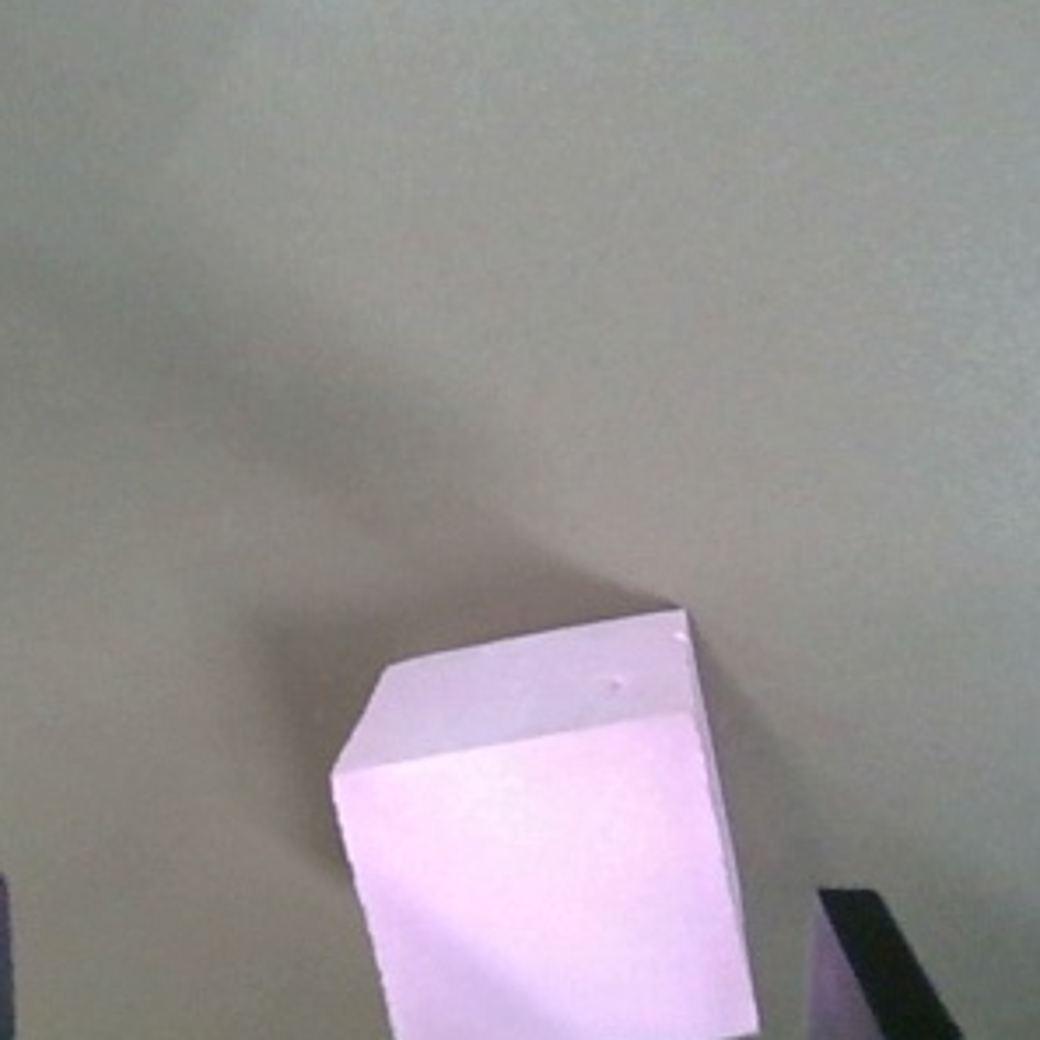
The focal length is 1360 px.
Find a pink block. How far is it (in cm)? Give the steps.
Location: (544, 849)
Endpoints: (353, 891), (725, 819)
Apparent size = √((725 - 353)² + (891 - 819)²) = 379 px
Physical size ≈ 6.4 cm
Depth = focal length × physical size / apparent size = 1360 × 6.4 / 379 = 23.0 cm
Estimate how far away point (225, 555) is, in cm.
28.7
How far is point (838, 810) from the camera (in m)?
0.28
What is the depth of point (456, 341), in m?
0.27
